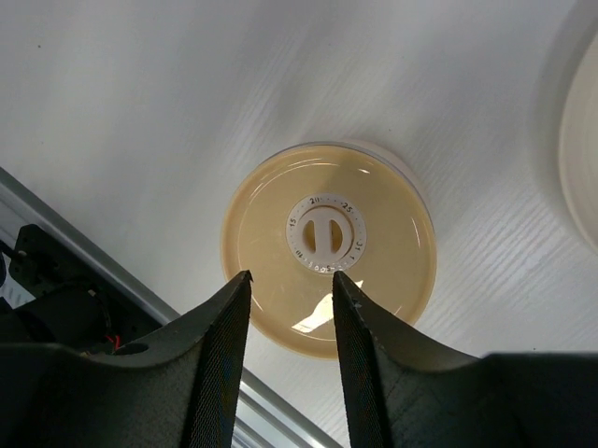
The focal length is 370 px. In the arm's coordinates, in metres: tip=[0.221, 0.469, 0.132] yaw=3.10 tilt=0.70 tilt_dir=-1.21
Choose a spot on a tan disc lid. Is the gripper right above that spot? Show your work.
Tan disc lid: pixel (322, 209)
Going straight down, the gripper lands at: (317, 246)
Offset right in the picture ≈ 0.002 m
Offset up in the picture ≈ 0.020 m
Picture right, in the arm's axes = (cos(yaw), sin(yaw)) = (cos(3.10), sin(3.10)) = (-0.999, 0.042)
Picture up, in the arm's axes = (-sin(yaw), cos(yaw)) = (-0.042, -0.999)
Move = offset right × picture right + offset up × picture up = 0.002 × (-0.999, 0.042) + 0.020 × (-0.042, -0.999) = (-0.003, -0.020) m
Goal = tip + move = (0.221, 0.469) + (-0.003, -0.020) = (0.218, 0.449) m
Length of the move = √((-0.003)² + (-0.020)²) = 0.02022 m
Lined up (within 0.02 m)? 0.02022 ≥ 0.02, so no
